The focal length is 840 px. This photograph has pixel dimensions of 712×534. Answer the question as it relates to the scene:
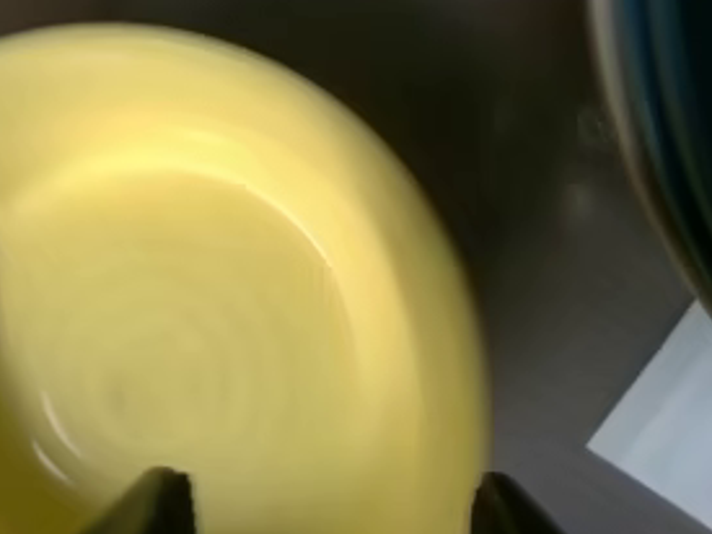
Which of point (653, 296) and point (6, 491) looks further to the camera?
point (653, 296)

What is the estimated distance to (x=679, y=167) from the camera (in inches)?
3.63

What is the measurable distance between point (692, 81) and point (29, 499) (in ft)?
0.44

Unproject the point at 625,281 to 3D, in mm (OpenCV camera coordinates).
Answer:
(57, 3, 181)

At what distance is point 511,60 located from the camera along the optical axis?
0.17 m

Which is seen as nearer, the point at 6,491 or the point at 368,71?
the point at 6,491

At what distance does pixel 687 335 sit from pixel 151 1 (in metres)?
0.13

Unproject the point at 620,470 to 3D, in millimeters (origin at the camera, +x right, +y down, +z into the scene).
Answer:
(58, 44, 189)

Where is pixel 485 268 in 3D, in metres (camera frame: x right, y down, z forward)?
(0.027, 0.000, 0.182)

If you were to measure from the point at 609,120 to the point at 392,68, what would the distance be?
4.6 cm

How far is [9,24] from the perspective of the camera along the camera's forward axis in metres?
0.18

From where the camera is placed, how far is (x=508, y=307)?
0.601 feet

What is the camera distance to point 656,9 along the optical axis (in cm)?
9.1

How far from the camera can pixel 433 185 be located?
0.18m

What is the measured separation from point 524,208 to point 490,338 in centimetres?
2.9

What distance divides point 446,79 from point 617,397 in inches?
3.06

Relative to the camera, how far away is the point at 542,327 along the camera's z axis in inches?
7.24

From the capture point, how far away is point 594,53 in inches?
6.78

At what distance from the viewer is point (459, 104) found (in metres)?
0.18

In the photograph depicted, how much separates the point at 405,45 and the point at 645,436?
9.8 cm
